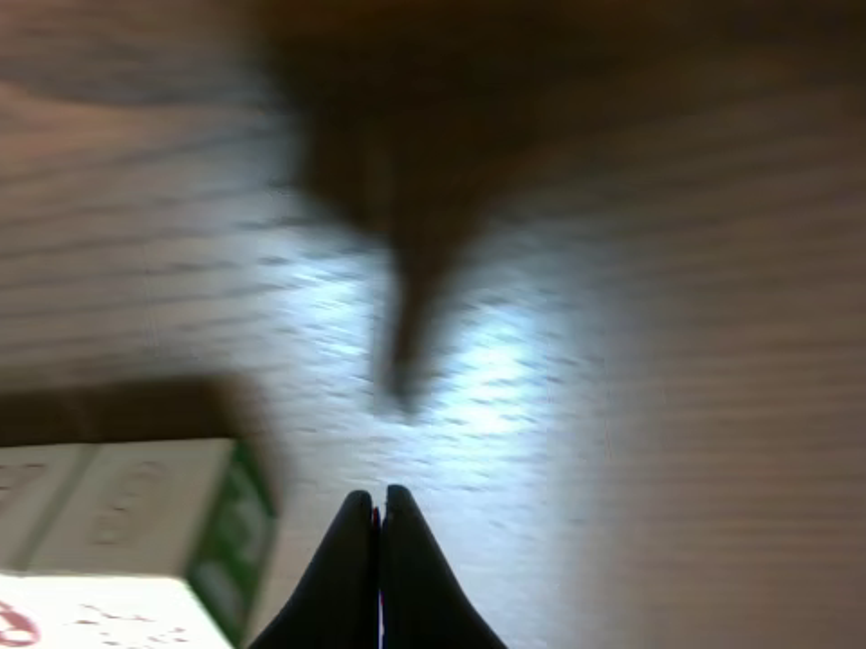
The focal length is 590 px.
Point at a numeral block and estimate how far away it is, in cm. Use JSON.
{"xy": [150, 556], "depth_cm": 9.3}
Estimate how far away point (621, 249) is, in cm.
8.0
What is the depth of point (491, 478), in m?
0.111
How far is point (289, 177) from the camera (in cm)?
8.0
